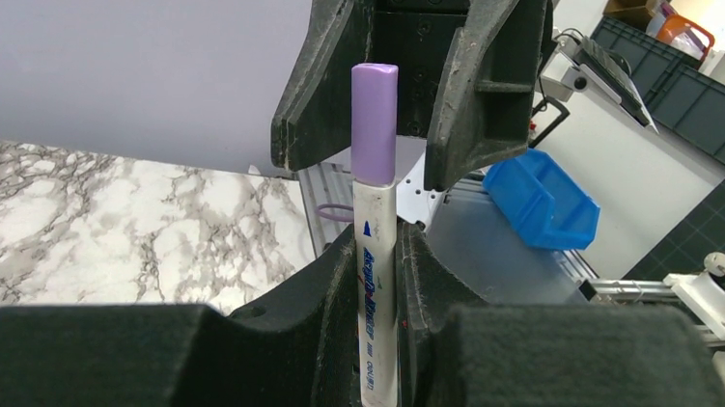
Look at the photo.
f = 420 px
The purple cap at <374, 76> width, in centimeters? 1.2 centimeters
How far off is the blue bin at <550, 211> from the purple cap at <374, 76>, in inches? 29.3 inches
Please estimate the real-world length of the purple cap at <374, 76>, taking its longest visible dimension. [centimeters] 3.1 centimeters
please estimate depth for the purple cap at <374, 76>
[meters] 0.105 meters
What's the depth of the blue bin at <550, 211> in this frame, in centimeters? 78.5 centimeters
